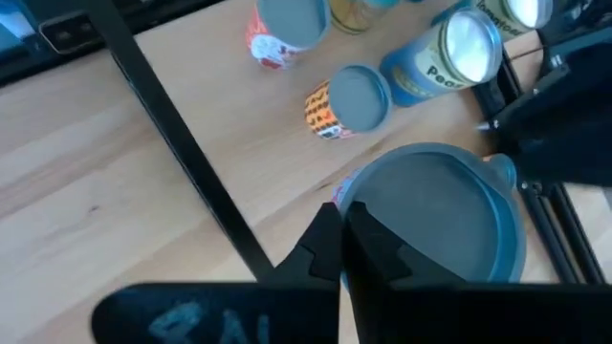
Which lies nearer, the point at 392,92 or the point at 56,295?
the point at 56,295

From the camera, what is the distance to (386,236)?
3.18 inches

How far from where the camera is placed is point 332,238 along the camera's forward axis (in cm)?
7.9

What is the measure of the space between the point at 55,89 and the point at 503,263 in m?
0.357

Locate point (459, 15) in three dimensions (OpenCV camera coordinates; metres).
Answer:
(0.134, -0.134, 0.268)

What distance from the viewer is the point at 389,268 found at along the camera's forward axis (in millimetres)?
65

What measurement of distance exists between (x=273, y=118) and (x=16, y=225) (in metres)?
0.242

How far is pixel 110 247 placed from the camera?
28.8 centimetres

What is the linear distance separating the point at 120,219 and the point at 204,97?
140 mm

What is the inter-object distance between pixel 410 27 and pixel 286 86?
18.3 cm

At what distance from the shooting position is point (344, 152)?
33.4cm

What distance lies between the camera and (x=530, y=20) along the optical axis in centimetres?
29.9

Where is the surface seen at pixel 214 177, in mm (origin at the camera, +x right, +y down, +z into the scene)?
(-45, 3, 153)

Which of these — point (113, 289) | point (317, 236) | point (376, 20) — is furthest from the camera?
point (376, 20)

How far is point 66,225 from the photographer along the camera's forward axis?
0.277m

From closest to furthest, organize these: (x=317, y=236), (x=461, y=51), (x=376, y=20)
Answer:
1. (x=317, y=236)
2. (x=461, y=51)
3. (x=376, y=20)

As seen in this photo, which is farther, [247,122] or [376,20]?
[376,20]

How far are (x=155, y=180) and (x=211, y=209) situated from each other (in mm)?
181

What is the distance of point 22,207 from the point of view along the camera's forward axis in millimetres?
266

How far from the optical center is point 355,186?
4.23 inches

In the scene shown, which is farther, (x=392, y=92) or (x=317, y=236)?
(x=392, y=92)

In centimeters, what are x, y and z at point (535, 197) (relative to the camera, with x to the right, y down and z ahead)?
(36.6, 4.3, 48.9)

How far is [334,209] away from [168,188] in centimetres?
25.4
